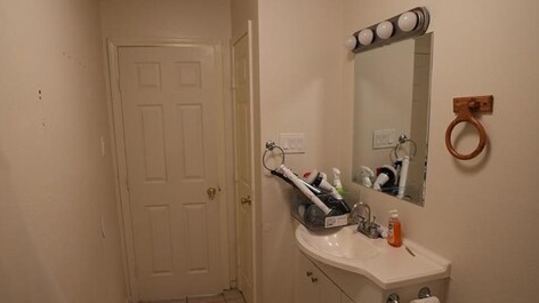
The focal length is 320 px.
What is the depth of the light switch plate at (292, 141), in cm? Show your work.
Opposite edges: (279, 142), (305, 142)
Physical size ~ 16.1 cm
Size in pixels = 305 - 279 = 26 px
Distance from the camera = focal length * physical size / size in pixels = 320 * 16.1 / 26 = 198.2 cm
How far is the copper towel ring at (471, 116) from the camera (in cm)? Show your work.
Opposite edges: (472, 96), (463, 161)
Physical size ~ 24.0 cm
Size in pixels = sqrt((472 - 463)**2 + (161 - 96)**2) = 66 px
Distance from the camera = focal length * physical size / size in pixels = 320 * 24.0 / 66 = 116.4 cm
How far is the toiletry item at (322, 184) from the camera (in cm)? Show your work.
Opposite edges: (302, 176), (343, 197)
Physical size ~ 26.5 cm
Size in pixels = sqrt((343 - 302)**2 + (197 - 176)**2) = 46 px
Distance from the camera = focal length * physical size / size in pixels = 320 * 26.5 / 46 = 184.3 cm
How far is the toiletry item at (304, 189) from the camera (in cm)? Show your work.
Opposite edges: (280, 165), (330, 211)
Physical size ~ 37.9 cm
Size in pixels = sqrt((330 - 280)**2 + (211 - 165)**2) = 68 px
Distance from the camera = focal length * physical size / size in pixels = 320 * 37.9 / 68 = 178.4 cm
